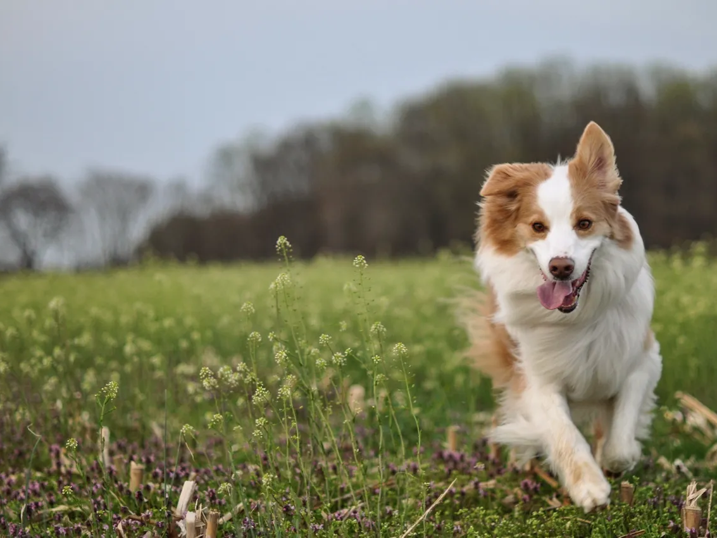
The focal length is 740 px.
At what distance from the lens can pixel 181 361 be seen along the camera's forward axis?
734 cm

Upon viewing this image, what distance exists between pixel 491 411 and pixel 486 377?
456 mm

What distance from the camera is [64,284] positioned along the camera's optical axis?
12906 millimetres

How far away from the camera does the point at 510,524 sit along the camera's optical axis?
3530 millimetres

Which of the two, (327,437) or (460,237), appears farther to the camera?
(460,237)

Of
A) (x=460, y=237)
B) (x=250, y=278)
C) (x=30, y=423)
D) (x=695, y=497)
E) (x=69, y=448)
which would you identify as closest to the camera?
(x=695, y=497)

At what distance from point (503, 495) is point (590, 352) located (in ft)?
3.24

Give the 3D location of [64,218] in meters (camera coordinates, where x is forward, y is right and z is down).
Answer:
(14.67, -5.77, -0.99)

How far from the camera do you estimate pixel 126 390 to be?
625cm

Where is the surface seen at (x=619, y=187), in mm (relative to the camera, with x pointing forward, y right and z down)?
(3857, 1383, -434)

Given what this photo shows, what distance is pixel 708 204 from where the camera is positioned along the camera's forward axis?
74.1ft

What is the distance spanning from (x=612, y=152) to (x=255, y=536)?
2.59 m

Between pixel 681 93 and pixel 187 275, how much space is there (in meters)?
18.9

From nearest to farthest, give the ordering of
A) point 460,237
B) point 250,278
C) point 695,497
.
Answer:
point 695,497, point 250,278, point 460,237

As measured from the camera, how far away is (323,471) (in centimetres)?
388

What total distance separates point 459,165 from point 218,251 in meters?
9.34

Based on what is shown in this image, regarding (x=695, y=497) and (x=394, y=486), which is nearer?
(x=695, y=497)

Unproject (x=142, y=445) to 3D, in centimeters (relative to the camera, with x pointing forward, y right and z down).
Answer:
(515, -149, 122)

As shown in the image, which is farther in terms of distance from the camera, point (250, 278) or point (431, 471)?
point (250, 278)

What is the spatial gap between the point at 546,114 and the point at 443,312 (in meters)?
18.2

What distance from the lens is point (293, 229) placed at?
92.8 feet

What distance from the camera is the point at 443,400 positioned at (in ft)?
21.1

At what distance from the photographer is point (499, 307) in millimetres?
4337
